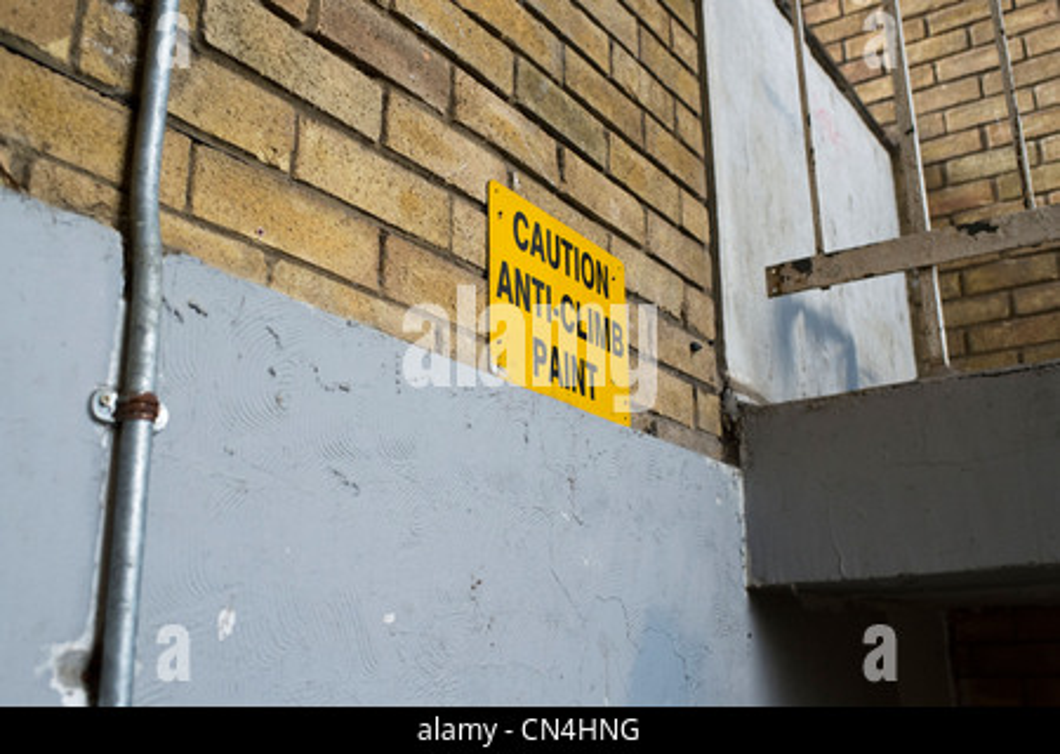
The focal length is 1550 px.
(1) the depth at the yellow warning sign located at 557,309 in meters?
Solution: around 1.72 m
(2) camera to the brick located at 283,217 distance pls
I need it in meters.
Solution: around 1.40 m
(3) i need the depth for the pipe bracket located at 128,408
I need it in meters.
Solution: around 1.22 m
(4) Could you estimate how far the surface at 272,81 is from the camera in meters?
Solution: around 1.41 m
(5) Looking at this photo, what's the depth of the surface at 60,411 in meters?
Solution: around 1.20 m
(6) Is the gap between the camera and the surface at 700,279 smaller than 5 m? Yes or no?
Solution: yes
